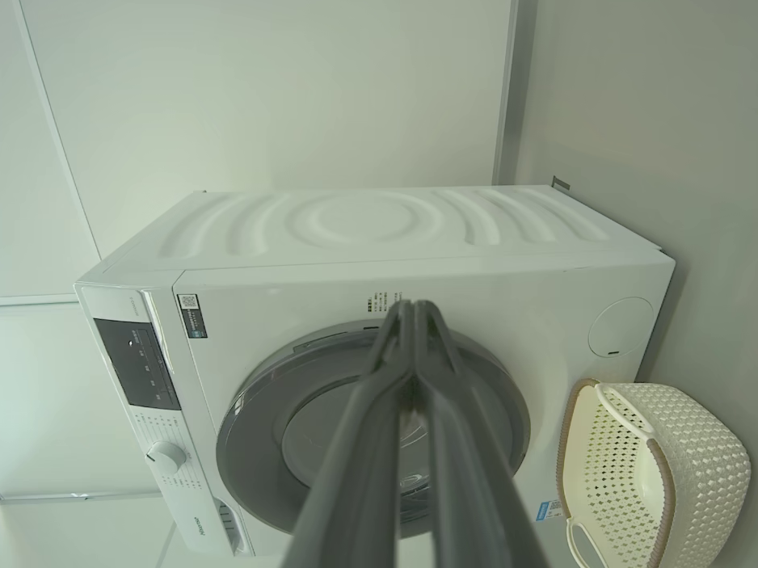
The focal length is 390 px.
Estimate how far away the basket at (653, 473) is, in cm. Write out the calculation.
Physical span ≈ 29.0 cm
Edge pixels: (557, 473), (750, 473)
Apparent span = 750 − 557 = 193 px
Distance = focal length × physical span / apparent span = 390 × 29.0 / 193 = 58.6 cm
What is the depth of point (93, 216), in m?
1.081
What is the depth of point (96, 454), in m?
1.435
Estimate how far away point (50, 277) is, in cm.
116.8
